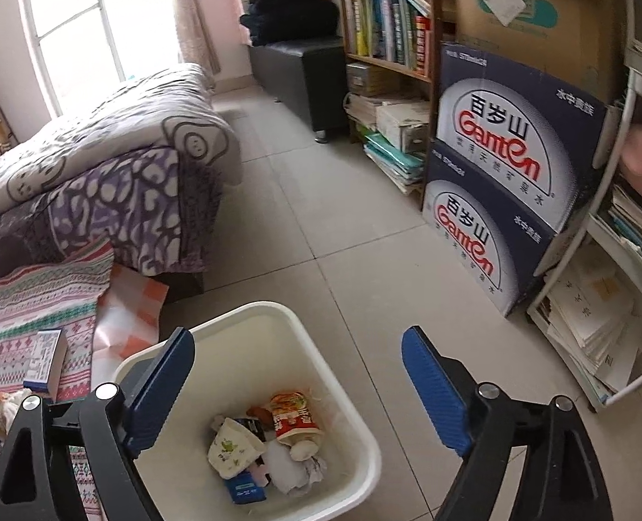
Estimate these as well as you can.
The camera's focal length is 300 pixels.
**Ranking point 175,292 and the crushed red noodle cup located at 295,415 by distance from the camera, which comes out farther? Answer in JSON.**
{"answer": "point 175,292"}

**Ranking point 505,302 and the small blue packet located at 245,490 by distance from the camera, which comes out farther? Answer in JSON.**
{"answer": "point 505,302"}

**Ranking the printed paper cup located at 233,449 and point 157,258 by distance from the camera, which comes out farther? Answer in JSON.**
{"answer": "point 157,258"}

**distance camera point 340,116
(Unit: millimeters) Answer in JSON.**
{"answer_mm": 1039}

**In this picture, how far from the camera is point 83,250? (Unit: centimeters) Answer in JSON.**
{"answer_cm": 41.1}

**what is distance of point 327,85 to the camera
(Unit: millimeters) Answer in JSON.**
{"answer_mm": 927}

